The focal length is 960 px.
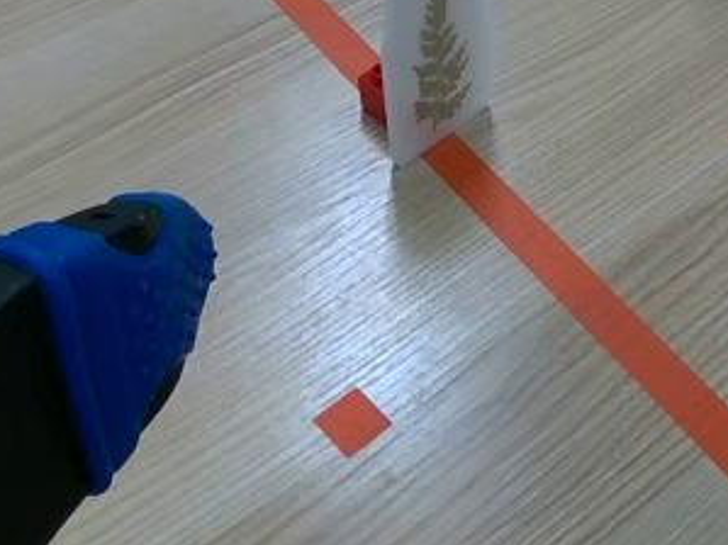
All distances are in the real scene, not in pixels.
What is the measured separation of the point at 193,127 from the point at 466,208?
12.4cm

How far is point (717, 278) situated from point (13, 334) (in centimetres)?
32.2

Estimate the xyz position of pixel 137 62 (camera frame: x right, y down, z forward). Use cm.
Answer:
(-10.2, -9.6, 43.8)

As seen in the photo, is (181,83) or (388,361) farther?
(181,83)

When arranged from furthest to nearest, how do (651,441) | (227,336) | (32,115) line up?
1. (32,115)
2. (227,336)
3. (651,441)

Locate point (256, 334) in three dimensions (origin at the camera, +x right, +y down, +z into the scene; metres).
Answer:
(-0.039, 0.023, 0.366)

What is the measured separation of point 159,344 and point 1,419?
2.3 centimetres

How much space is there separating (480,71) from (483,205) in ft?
0.185

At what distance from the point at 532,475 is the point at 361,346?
0.255 ft

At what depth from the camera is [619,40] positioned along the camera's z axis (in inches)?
16.90

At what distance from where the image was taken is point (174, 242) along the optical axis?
0.362 ft

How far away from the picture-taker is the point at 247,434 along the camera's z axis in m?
0.346

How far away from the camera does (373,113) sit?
411mm

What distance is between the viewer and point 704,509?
32.0 cm

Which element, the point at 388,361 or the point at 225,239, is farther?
the point at 225,239

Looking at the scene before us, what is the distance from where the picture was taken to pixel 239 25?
1.466 ft

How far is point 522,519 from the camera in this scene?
324mm

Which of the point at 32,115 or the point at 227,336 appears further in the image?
the point at 32,115

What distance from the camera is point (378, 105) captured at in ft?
1.320

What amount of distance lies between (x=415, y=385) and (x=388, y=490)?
0.128 feet

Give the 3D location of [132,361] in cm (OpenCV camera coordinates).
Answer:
(-2.4, 0.9, 10.7)

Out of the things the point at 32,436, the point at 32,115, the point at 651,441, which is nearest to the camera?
the point at 32,436

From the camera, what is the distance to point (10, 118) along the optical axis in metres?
0.426
